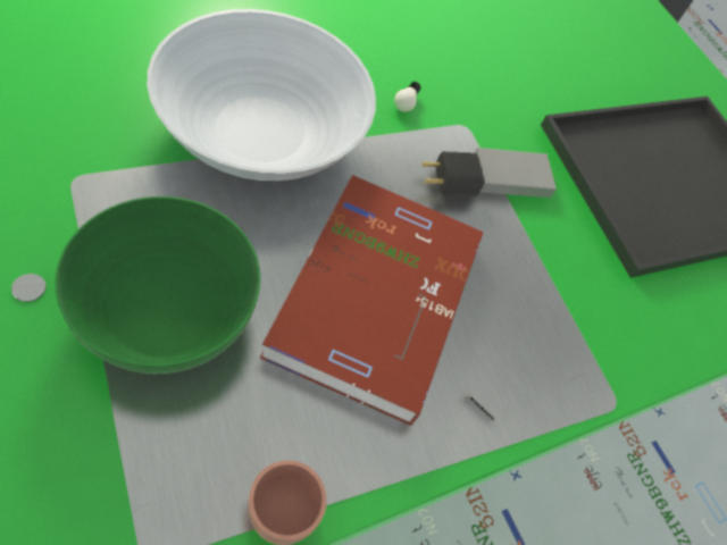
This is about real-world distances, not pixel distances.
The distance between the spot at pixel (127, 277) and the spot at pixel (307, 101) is 237 millimetres.
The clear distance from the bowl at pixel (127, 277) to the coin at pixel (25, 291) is 33 millimetres.
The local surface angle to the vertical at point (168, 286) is 90°.
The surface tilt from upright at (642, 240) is 90°.
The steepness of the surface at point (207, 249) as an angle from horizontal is 50°.
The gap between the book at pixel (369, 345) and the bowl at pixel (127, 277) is 17 millimetres.
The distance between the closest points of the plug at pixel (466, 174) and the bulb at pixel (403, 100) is 63 millimetres.
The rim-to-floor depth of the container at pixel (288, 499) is 25 millimetres.
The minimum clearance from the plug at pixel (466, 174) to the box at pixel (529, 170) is 5 millimetres.
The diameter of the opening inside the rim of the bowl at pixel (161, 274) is 128 millimetres.
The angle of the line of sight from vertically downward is 34°.
